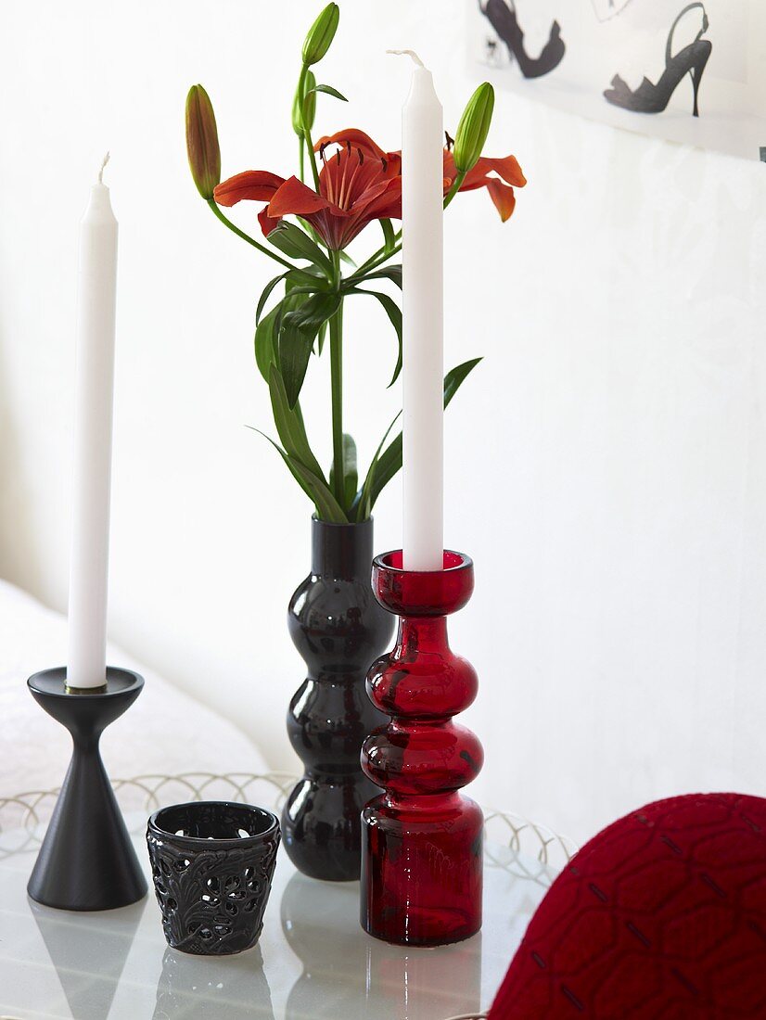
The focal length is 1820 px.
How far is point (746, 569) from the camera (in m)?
1.274
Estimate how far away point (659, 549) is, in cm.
133.7
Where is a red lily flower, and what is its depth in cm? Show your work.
Position in the image: (357, 189)
Opposite edges: (216, 197), (522, 176)
Span in the image = √((522 − 216)² + (197 − 176)²) = 307 px
Physical span ≈ 16.7 cm
Distance = focal length × physical span ÷ span in the image = 1820 × 16.7 ÷ 307 = 99.0 cm
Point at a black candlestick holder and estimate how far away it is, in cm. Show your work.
Position in the image: (85, 803)
Opposite edges: (88, 909), (106, 669)
Span in the image = √((106 − 88)² + (909 − 669)²) = 241 px
Physical span ≈ 13.3 cm
Distance = focal length × physical span ÷ span in the image = 1820 × 13.3 ÷ 241 = 100.4 cm
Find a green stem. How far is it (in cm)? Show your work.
Position in the image: (338, 401)
Opposite edges: (342, 301), (342, 505)
Span in the image = 505 − 301 = 204 px
Physical span ≈ 11.5 cm
Distance = focal length × physical span ÷ span in the image = 1820 × 11.5 ÷ 204 = 102.6 cm
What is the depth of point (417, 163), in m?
0.919
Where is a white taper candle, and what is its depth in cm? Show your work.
Position in the image: (91, 439)
Opposite edges: (87, 684), (108, 154)
Span in the image = √((108 − 87)² + (684 − 154)²) = 530 px
Physical span ≈ 29.2 cm
Distance = focal length × physical span ÷ span in the image = 1820 × 29.2 ÷ 530 = 100.3 cm
